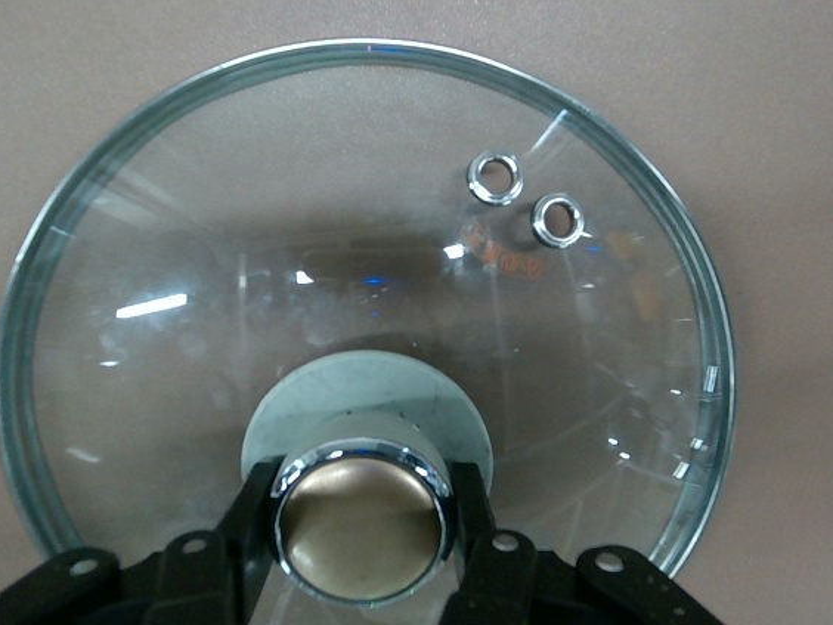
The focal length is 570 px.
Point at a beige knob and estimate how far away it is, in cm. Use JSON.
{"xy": [361, 525], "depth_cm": 13.2}
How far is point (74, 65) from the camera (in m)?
0.17
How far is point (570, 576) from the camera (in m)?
0.11
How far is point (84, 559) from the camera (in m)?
0.11
